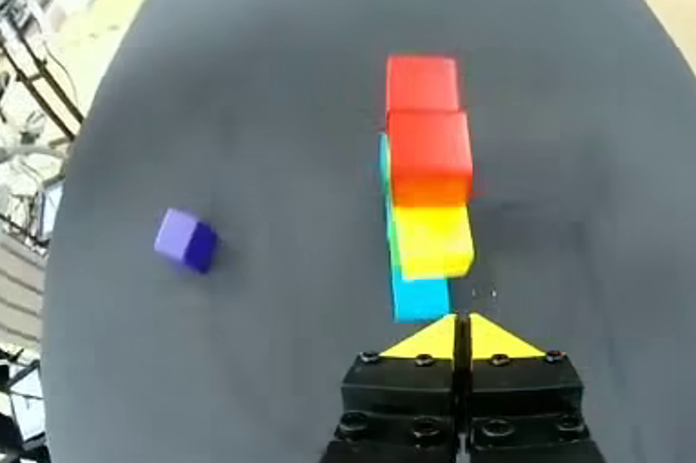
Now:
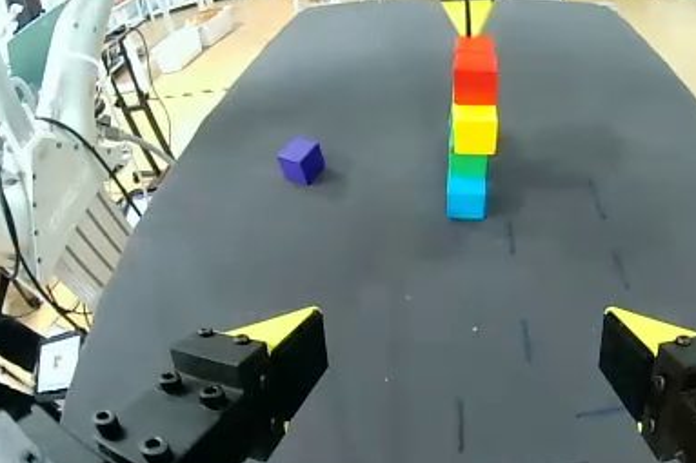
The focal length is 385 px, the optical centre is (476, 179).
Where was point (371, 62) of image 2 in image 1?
[264, 25]
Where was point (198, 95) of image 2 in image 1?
[104, 35]
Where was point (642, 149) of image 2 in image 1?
[637, 163]
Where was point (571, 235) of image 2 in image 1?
[558, 323]
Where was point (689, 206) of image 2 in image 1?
[691, 250]
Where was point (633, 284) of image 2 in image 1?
[629, 378]
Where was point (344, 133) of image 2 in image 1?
[234, 168]
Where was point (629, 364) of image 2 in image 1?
on the gripper
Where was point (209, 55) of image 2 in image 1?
out of view
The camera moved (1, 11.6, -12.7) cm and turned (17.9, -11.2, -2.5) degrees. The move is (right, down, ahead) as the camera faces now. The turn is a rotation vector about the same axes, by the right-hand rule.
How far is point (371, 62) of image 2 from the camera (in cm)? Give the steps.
Same point in image 1: (264, 25)
Lens distortion: too large to triangulate
Depth ~ 51.5 cm
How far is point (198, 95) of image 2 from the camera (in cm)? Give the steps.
Same point in image 1: (104, 35)
Lens distortion: too large to triangulate
Depth ~ 199.4 cm
